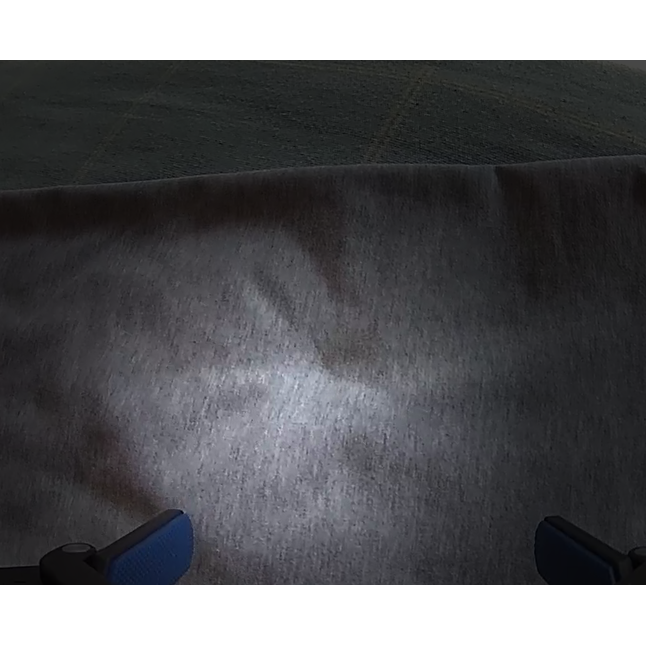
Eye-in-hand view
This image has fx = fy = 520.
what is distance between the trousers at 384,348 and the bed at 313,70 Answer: 18.2 cm
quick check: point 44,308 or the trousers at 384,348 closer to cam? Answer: the trousers at 384,348
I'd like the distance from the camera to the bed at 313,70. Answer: 28.4 cm
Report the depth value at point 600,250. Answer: 19.6 cm
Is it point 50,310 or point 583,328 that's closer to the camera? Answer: point 583,328
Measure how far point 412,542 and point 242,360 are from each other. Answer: 9.2 cm
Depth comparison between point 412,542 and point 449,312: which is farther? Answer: point 449,312
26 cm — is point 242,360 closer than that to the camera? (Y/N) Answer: Y
